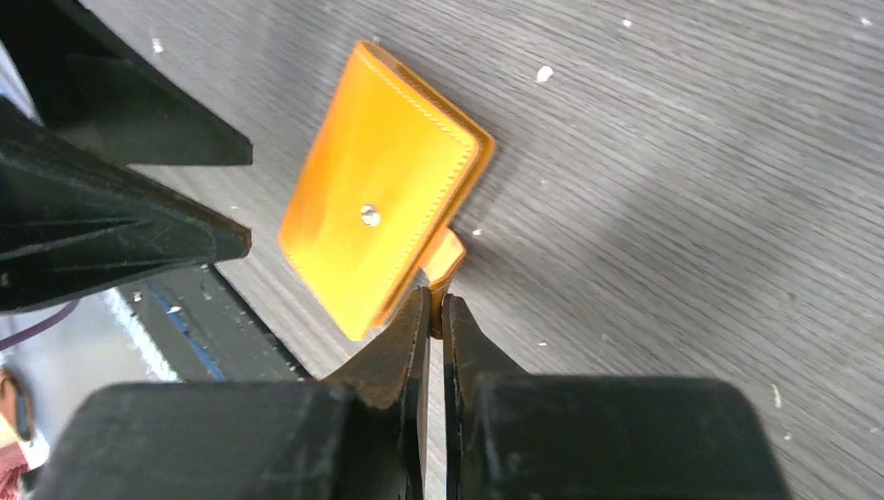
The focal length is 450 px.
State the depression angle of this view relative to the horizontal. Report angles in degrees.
55°.

